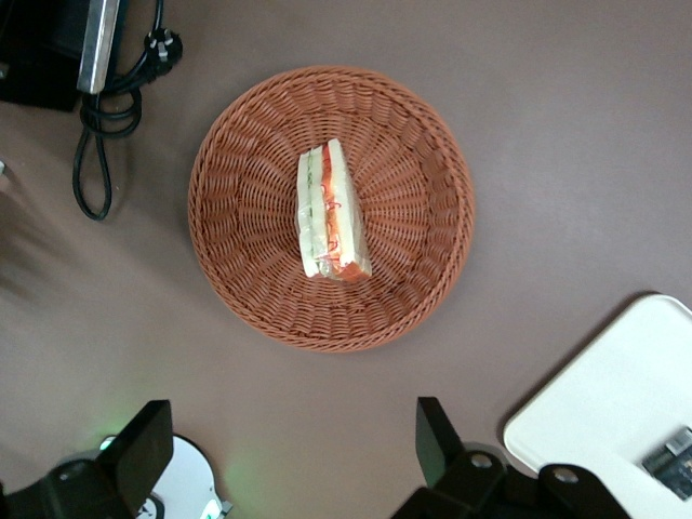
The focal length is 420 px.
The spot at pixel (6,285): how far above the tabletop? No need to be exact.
0.00 meters
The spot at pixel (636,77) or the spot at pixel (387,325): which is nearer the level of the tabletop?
the spot at pixel (636,77)
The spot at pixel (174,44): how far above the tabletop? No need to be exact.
0.02 meters
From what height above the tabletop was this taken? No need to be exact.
0.48 meters
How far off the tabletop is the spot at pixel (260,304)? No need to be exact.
0.04 meters
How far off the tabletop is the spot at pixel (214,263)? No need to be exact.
0.05 meters
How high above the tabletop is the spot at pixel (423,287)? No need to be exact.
0.04 meters
